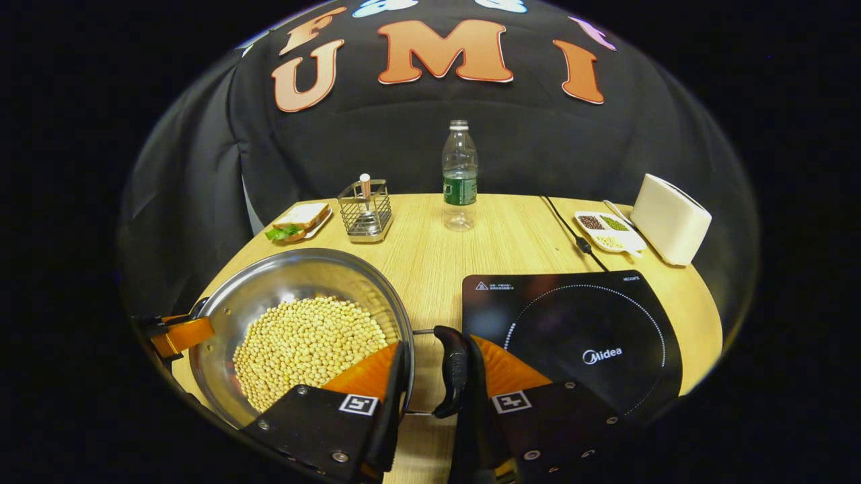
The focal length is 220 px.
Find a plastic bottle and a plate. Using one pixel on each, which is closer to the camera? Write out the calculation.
Plastic bottle: at (459, 175), depth ~ 37.6 cm
Plate: at (321, 224), depth ~ 48.8 cm
Comparison: 37.6 < 48.8
Answer: plastic bottle
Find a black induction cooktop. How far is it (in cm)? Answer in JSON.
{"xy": [578, 336], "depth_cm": 16.9}
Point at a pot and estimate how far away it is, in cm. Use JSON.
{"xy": [300, 292], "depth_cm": 24.2}
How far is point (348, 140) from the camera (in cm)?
56.8
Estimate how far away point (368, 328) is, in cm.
20.1
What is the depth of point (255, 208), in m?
0.69
